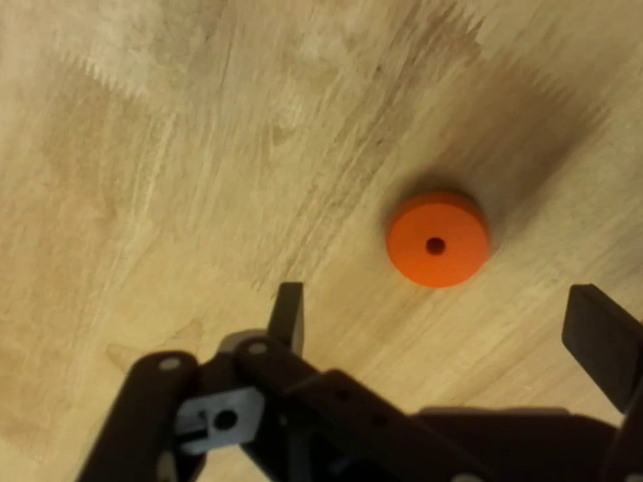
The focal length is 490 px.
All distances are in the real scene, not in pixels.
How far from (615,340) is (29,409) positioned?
0.321m

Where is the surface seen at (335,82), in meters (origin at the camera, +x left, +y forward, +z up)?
(-0.005, 0.164, 0.053)

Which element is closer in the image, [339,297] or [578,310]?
[578,310]

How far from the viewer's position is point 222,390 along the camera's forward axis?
0.111 m

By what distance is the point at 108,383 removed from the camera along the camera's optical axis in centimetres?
27.6

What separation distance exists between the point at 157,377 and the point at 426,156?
0.113 meters

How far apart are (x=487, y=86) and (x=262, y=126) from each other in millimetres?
78

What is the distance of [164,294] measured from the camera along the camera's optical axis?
0.231 metres

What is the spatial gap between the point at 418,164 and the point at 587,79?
0.189 feet

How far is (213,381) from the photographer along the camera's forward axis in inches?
4.39

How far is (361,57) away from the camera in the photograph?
6.22 inches

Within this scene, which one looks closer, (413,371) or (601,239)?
(601,239)

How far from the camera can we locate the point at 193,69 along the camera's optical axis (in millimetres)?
173

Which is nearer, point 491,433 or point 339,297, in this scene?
point 491,433

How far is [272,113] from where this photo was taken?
17.5 cm

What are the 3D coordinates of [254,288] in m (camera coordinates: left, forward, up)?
(0.029, 0.217, -0.021)

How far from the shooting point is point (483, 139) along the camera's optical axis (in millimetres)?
162

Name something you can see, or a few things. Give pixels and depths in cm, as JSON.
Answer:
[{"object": "orange disc", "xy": [437, 268], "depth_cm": 17.9}, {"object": "wooden table", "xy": [112, 200], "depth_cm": 21.1}]
